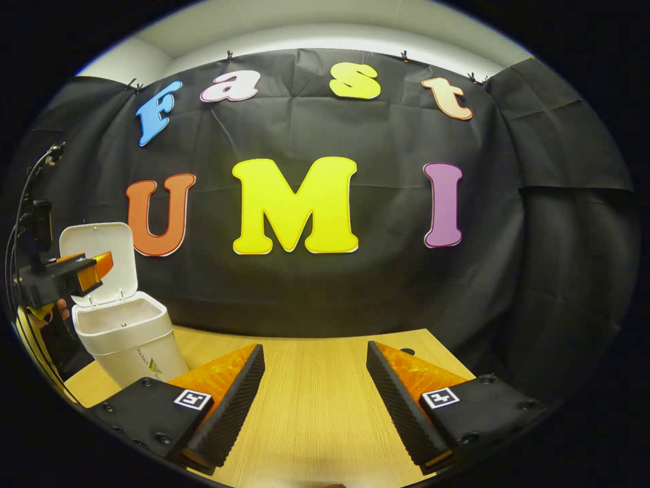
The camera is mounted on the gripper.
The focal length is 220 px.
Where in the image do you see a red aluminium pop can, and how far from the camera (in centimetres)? I don't see any red aluminium pop can in this image.
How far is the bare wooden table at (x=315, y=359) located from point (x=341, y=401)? 19.5 centimetres.
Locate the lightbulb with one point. No lightbulb in view, so I can't say.
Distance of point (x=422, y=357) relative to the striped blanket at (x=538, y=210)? There isn't a striped blanket in this view.
